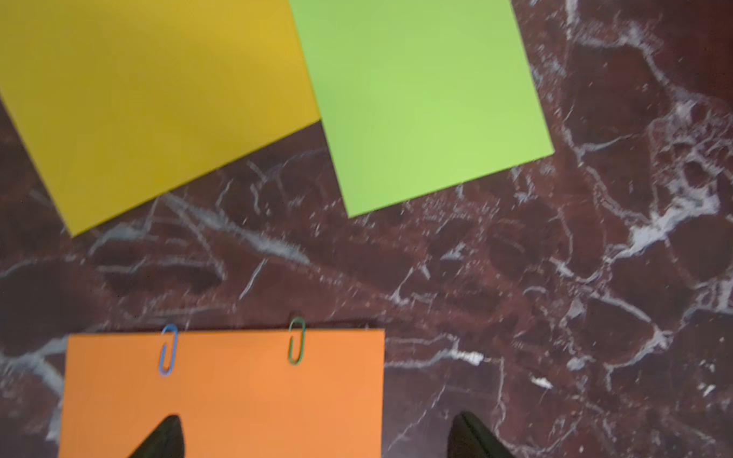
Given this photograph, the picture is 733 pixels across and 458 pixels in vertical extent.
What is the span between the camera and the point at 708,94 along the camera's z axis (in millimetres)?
320

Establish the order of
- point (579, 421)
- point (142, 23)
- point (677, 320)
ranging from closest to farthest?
1. point (142, 23)
2. point (579, 421)
3. point (677, 320)

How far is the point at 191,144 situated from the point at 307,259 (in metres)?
0.08

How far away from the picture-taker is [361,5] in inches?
8.35

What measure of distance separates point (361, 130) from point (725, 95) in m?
0.31

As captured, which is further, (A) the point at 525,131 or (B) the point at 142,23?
(A) the point at 525,131

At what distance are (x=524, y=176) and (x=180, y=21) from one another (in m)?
0.22

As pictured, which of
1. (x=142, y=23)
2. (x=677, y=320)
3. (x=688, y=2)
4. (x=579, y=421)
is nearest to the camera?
(x=142, y=23)

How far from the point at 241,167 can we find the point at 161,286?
2.63 inches

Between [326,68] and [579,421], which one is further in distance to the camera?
[579,421]

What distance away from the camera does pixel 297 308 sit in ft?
0.61

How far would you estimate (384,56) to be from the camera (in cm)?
21.5

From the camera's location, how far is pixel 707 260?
304 millimetres

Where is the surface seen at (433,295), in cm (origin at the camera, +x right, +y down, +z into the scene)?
(3.6, 3.5, 21.6)

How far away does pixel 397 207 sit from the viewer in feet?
0.69

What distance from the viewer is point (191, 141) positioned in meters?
0.17

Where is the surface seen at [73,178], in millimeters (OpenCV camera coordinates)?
(-135, -22, 149)

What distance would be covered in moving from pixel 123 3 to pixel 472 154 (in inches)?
8.11

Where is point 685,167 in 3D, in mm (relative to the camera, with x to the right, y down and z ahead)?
(232, -43, 303)

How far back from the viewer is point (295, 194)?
189 mm

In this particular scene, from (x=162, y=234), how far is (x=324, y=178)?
0.283 ft

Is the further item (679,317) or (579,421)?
(679,317)

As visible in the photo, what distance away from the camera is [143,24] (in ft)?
0.54
